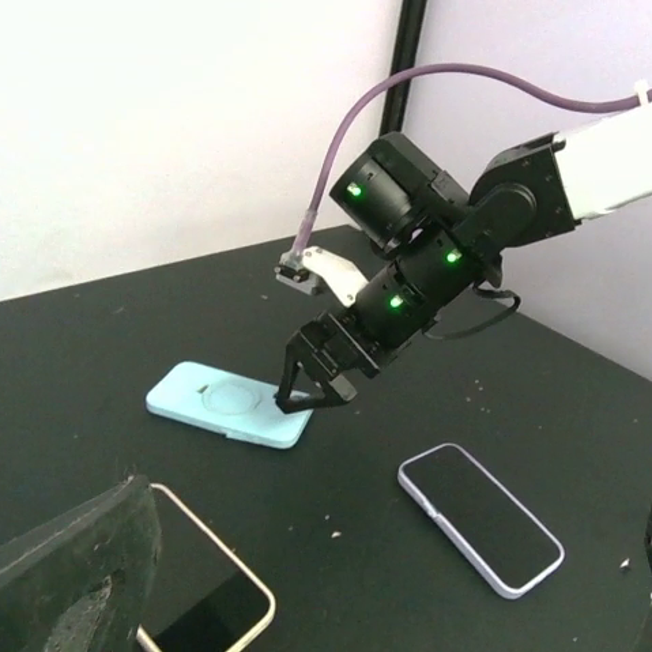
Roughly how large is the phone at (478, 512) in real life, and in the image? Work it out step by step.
True span ≈ 15.0 cm
Edge pixels: (423, 452), (540, 580)
Apparent span = √((540 − 423)² + (580 − 452)²) = 173 px
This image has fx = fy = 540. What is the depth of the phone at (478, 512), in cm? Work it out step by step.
Depth = focal length × true span / apparent span = 540 × 15.0 / 173 = 46.8 cm
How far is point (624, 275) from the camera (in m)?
0.790
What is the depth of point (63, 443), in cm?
45.4
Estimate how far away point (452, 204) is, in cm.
37.6
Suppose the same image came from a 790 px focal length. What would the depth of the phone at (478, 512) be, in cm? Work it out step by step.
Depth = focal length × true span / apparent span = 790 × 15.0 / 173 = 68.5 cm
